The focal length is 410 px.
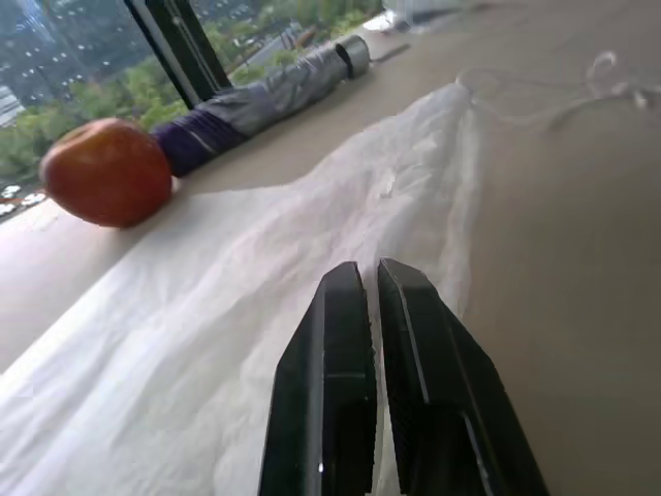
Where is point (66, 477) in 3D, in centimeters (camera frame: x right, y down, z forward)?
(-10.3, 8.8, 15.5)

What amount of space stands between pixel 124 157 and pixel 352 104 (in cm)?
21.1

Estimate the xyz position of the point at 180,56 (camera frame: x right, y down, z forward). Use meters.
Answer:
(-0.260, -0.331, 0.690)

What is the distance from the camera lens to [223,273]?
0.221 m

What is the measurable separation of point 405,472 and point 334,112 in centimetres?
36.3

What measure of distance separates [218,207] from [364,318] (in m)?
0.263

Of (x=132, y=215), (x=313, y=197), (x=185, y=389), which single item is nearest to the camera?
(x=185, y=389)

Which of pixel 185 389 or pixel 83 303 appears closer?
pixel 185 389

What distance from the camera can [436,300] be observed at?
0.075 meters

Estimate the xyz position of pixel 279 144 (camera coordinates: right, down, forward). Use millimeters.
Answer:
(-48, -98, 376)

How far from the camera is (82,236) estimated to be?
39.1 centimetres

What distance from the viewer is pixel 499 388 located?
0.202 feet

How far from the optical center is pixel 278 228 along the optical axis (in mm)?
229

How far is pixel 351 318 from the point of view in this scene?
7.0 centimetres

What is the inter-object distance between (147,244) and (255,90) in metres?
0.211

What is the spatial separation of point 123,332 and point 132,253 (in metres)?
0.100

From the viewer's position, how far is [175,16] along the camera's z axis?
659 millimetres

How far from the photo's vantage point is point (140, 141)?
1.207ft

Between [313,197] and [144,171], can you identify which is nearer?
[313,197]

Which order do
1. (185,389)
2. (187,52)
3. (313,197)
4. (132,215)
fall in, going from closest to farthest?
(185,389) → (313,197) → (132,215) → (187,52)

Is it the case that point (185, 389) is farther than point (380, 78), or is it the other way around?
point (380, 78)

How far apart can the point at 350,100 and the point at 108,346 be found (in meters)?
0.298

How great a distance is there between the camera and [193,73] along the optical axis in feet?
2.309
